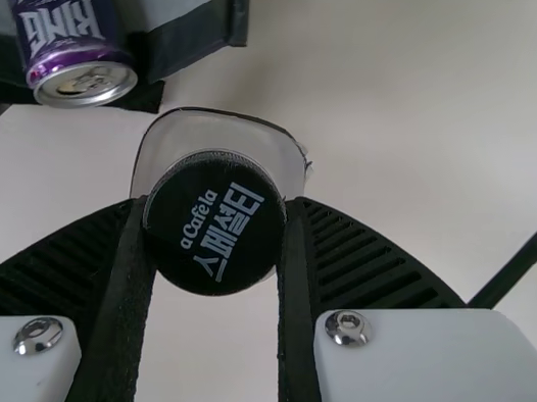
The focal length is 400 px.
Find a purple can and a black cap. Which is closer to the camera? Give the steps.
Purple can: at (78, 67), depth ~ 19.4 cm
Black cap: at (214, 217), depth ~ 10.7 cm
Comparison: 10.7 < 19.4
Answer: black cap
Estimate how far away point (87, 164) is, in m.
0.320
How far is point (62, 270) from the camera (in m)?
0.087
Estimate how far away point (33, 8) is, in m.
0.193
